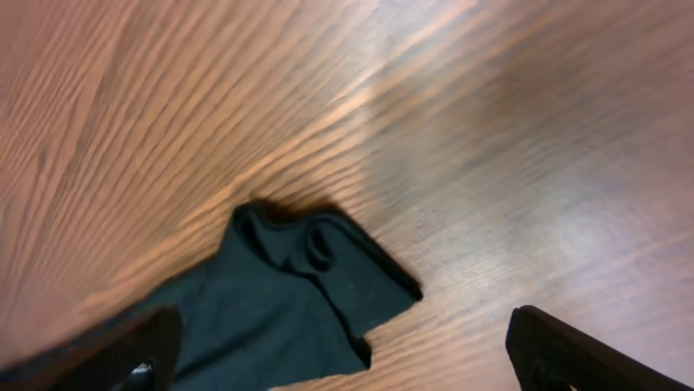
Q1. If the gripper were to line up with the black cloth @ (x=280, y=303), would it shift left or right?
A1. Left.

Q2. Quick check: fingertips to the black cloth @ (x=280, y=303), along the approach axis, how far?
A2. About 151 mm.

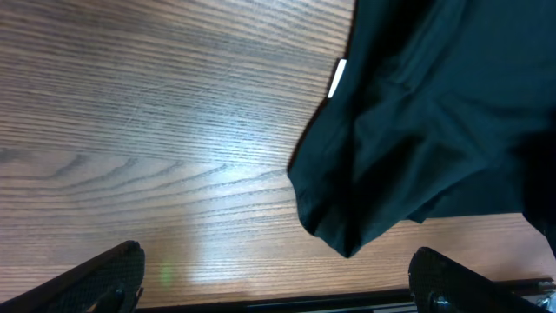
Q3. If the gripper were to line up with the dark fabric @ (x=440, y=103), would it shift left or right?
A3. Right.

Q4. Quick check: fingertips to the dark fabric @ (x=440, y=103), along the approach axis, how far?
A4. About 141 mm.

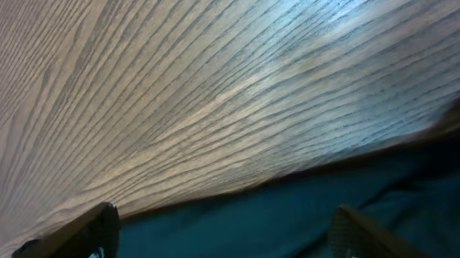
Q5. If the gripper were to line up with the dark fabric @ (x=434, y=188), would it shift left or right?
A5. Right.

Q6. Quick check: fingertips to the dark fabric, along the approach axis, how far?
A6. About 71 mm.

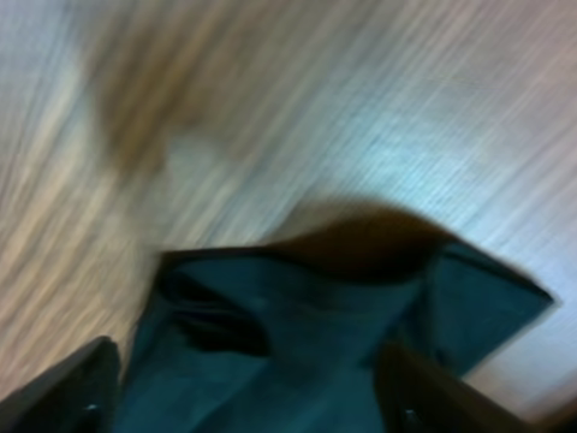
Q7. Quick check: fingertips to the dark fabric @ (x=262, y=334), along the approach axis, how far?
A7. About 71 mm.

